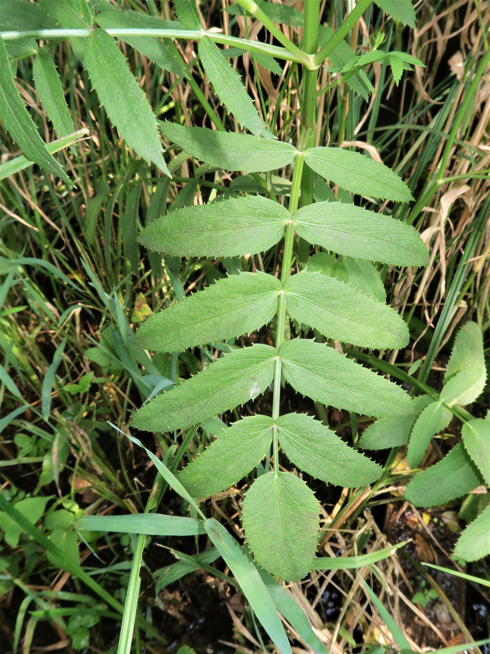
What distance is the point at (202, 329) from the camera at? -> about 279 mm
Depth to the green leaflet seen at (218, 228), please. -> about 288 mm
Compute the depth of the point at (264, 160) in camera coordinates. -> about 302 mm
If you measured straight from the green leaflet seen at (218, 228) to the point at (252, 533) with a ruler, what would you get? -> about 149 mm
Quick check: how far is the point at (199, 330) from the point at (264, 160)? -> about 99 mm
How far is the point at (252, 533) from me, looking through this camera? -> about 262 mm
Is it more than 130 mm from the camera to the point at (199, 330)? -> yes
